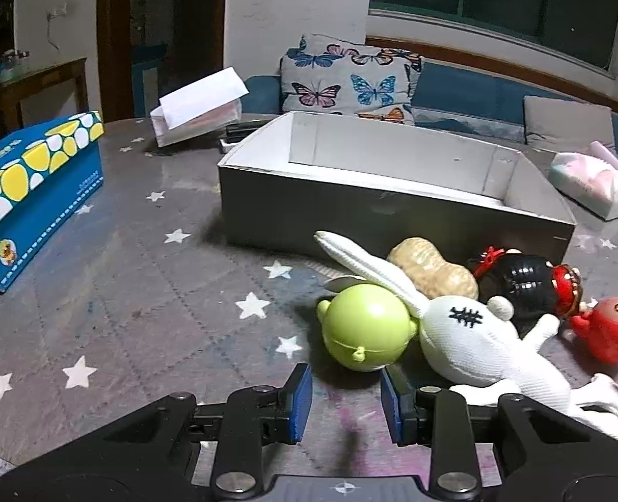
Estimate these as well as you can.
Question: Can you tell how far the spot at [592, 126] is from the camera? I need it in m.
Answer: 1.620 metres

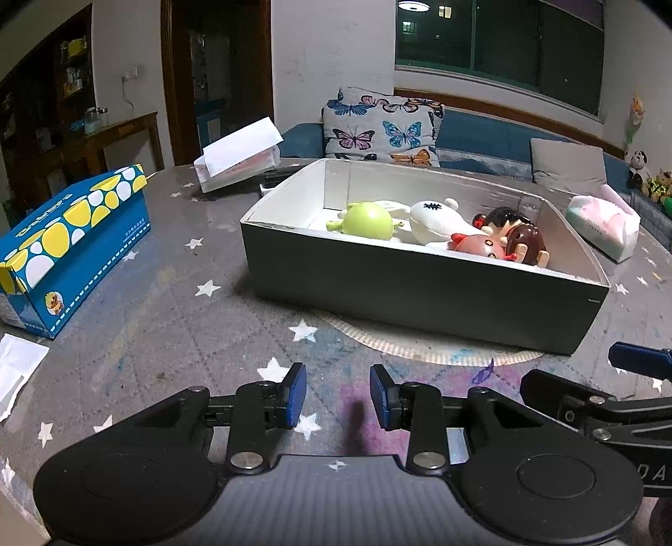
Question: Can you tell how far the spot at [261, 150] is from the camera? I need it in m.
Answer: 0.409 metres

